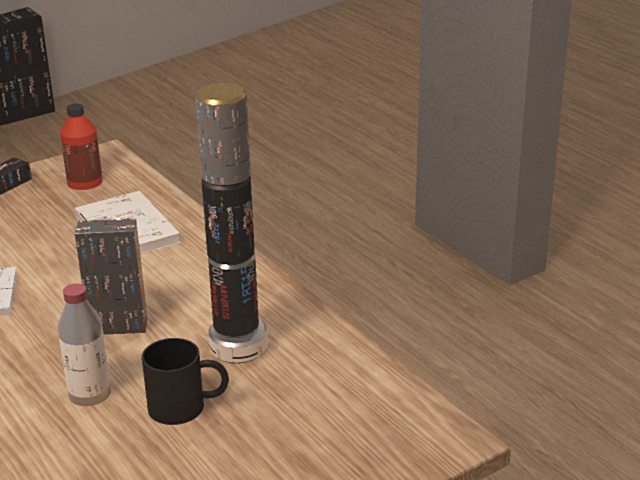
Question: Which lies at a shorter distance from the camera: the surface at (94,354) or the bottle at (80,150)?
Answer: The surface at (94,354) is nearer.

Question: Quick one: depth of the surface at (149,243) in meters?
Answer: Estimated at 1.90 metres.

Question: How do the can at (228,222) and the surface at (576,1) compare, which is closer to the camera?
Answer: The can at (228,222) is in front.

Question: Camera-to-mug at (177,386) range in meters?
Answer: Close to 1.48 metres.

